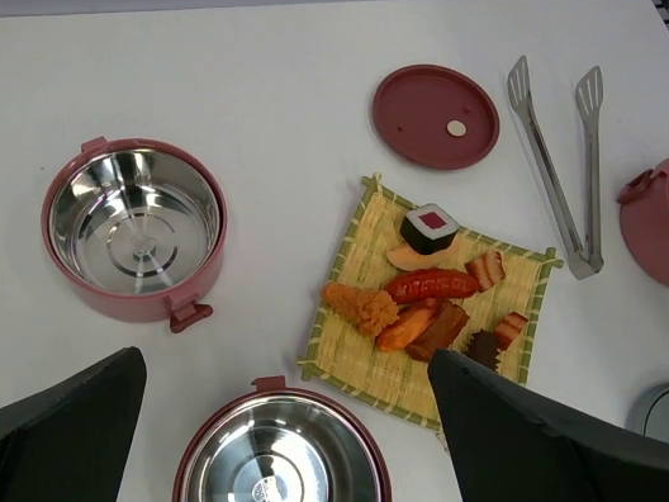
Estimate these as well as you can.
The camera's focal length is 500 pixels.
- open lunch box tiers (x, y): (134, 228)
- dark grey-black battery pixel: Not in frame
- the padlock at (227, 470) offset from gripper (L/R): Not in this picture
